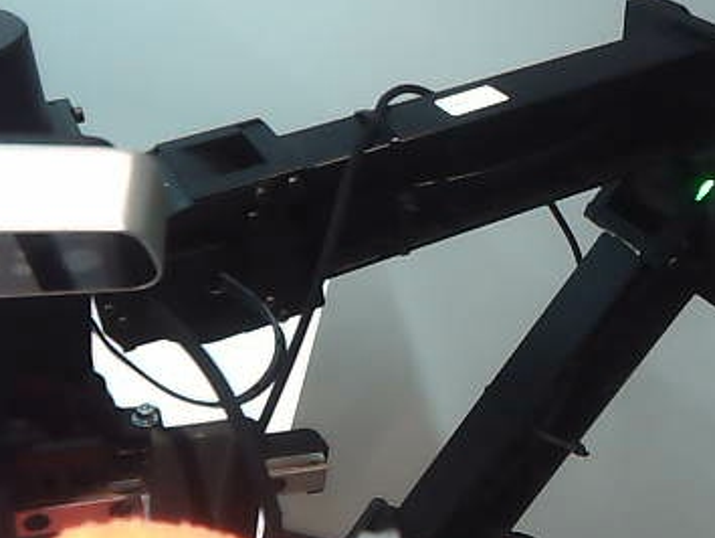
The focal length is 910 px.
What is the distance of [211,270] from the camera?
31.5 centimetres

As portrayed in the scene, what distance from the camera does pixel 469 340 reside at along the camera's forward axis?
54.07 inches

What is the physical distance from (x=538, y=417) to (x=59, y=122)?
27.0 centimetres

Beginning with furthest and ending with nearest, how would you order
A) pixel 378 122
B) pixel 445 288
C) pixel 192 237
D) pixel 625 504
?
pixel 625 504 → pixel 445 288 → pixel 378 122 → pixel 192 237

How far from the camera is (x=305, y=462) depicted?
261mm

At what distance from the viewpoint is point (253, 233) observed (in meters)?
0.319

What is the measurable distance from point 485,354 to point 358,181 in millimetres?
1078

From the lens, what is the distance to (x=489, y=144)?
0.353m

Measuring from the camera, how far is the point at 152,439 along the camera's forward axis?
238mm

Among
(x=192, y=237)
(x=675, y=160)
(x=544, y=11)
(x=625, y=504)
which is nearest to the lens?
(x=192, y=237)

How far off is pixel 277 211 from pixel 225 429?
9.8 cm

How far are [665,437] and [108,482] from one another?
134.9 cm

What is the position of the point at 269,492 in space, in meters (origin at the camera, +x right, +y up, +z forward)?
(-0.024, -0.061, 0.251)

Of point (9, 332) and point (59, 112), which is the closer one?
point (9, 332)

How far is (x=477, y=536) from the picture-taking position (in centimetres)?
47.3

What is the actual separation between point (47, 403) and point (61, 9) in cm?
113.1

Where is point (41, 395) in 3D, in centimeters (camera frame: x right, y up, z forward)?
(-8.1, -3.2, 23.8)

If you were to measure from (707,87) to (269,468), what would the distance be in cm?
26.1

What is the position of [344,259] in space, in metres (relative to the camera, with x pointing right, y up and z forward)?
(-0.005, 0.003, 0.342)

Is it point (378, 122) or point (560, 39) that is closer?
point (378, 122)

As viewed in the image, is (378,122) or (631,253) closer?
(378,122)

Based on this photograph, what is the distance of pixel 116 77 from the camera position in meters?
1.291

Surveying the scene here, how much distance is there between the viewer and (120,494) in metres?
0.238
